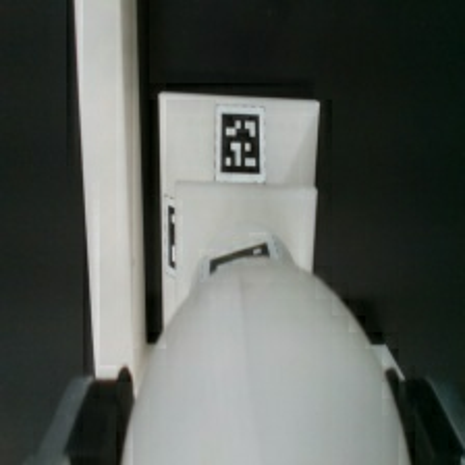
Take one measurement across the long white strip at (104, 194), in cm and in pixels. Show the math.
Real span ≈ 2.8 cm
Edge pixels: (84, 196), (140, 193)
Span in the image = √((140 − 84)² + (196 − 193)²) = 56 px
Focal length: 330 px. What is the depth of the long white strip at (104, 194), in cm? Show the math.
Distance = focal length × real span ÷ span in the image = 330 × 2.8 ÷ 56 = 16.5 cm
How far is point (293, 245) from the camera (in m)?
0.133
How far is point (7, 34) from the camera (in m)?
0.175
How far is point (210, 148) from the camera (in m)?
0.174
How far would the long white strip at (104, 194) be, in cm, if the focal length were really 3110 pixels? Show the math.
Distance = focal length × real span ÷ span in the image = 3110 × 2.8 ÷ 56 = 155.5 cm
